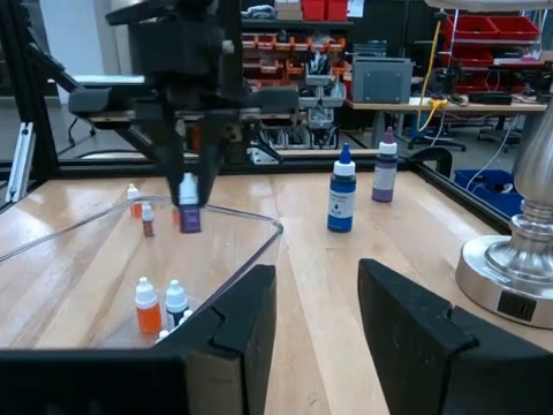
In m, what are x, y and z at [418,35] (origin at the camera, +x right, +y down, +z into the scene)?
(1.592, -1.924, 4.116)

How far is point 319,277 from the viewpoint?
1.332 feet

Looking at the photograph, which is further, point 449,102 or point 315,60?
point 449,102

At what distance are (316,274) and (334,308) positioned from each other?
2.32 inches

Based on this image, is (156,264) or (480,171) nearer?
(156,264)

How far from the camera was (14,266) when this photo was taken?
0.42 meters

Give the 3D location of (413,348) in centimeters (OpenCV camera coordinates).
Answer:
(2.6, 2.7, 7.1)

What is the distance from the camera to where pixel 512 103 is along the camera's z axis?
7.999 feet

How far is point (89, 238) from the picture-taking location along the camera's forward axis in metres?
0.49

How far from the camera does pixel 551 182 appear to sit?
320mm

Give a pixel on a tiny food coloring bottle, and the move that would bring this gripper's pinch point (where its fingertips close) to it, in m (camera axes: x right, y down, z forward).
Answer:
(189, 216), offset (-0.081, -0.012, 0.186)

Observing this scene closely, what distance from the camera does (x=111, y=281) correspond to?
0.40m

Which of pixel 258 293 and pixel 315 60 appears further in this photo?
pixel 315 60

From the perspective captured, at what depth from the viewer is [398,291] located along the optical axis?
3.22 inches

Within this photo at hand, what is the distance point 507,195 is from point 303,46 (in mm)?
1617

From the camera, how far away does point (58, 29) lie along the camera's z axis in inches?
172.95

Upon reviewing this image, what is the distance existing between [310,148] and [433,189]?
1693mm

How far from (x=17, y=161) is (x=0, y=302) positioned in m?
0.35
